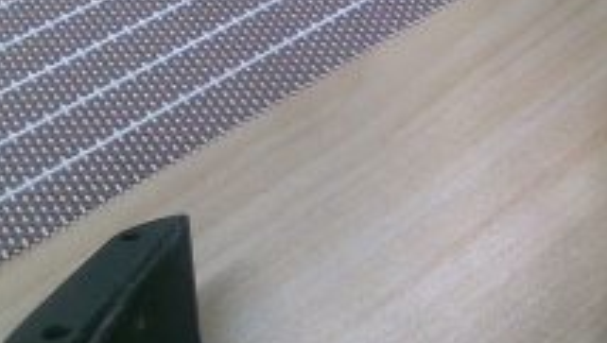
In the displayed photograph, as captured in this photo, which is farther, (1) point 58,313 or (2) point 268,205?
(2) point 268,205

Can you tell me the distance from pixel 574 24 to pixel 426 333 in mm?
83

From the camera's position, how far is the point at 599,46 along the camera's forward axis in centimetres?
13.7

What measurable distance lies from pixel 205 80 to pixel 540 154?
7.3 centimetres

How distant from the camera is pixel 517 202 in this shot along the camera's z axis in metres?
0.116

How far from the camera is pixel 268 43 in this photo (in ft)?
0.468

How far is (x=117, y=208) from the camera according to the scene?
0.399 ft

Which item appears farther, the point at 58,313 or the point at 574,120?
the point at 574,120

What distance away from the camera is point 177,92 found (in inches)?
5.37

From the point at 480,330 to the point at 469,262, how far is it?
13mm

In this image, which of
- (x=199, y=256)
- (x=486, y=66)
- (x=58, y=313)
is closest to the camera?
(x=58, y=313)

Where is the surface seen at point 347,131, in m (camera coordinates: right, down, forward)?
(0.009, -0.008, 0.128)

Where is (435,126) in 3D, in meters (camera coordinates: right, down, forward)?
(0.028, -0.009, 0.127)

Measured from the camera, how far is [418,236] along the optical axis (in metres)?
0.114

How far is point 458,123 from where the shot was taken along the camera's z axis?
0.127 m

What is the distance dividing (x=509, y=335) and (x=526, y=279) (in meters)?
0.012

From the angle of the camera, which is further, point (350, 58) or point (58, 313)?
point (350, 58)

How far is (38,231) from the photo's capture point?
0.394 ft

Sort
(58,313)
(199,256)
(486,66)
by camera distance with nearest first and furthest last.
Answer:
(58,313) → (199,256) → (486,66)

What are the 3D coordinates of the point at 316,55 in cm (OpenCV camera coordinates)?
(0.3, -2.6, 14.0)

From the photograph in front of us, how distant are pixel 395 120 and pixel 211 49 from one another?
4.5cm

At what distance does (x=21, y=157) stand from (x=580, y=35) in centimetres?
12.4

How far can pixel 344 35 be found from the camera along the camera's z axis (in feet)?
0.468
